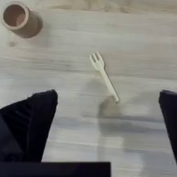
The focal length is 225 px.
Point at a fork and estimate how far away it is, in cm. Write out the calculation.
Position in the image: (104, 77)
Edge pixels: (93, 53), (118, 102)
Span in the image = sqrt((118 - 93)^2 + (102 - 53)^2) = 55 px
Physical span: about 11.6 cm
Distance from the camera = focal length * physical span / span in the image = 225 * 11.6 / 55 = 47.5 cm
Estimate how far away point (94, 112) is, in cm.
46.3
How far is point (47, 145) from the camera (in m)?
0.462
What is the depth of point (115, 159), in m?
0.453
